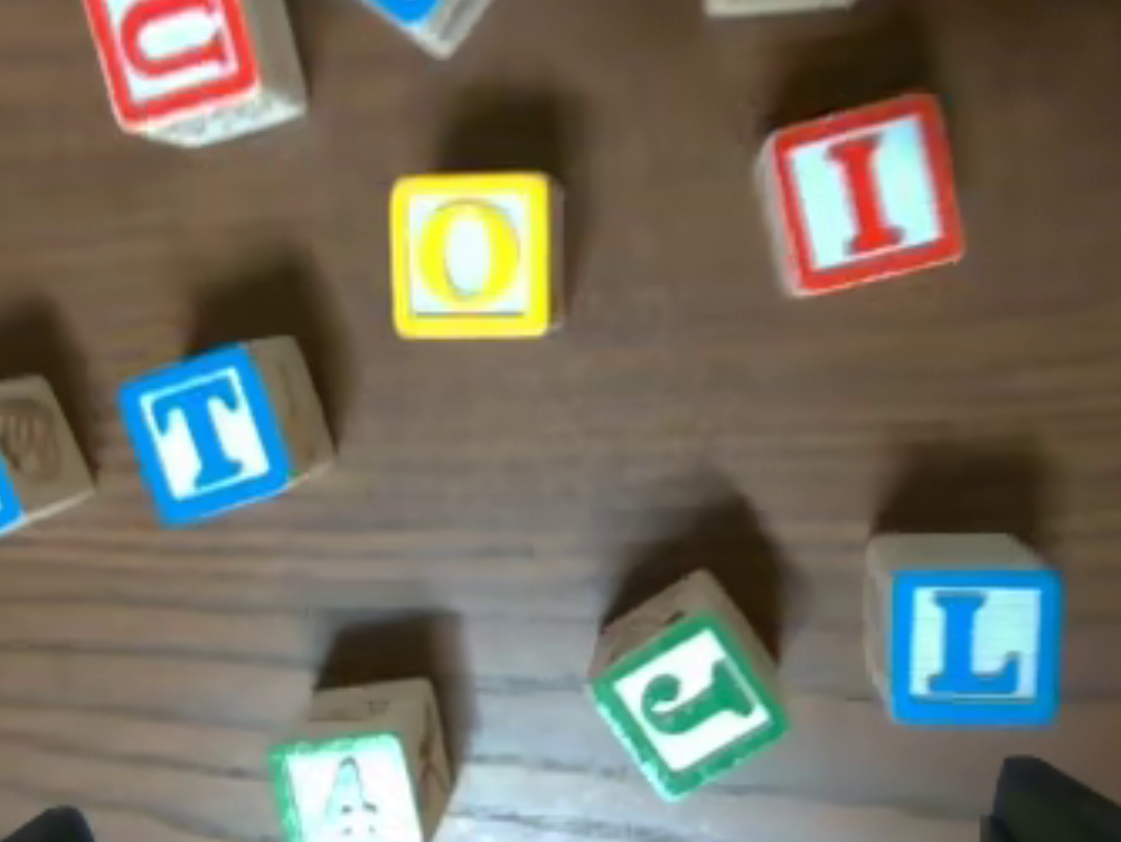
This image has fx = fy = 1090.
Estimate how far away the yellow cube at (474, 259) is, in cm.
20.3
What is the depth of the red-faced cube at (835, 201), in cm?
18.2
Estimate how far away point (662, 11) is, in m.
0.22
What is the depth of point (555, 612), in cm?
24.5
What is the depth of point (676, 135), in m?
0.22
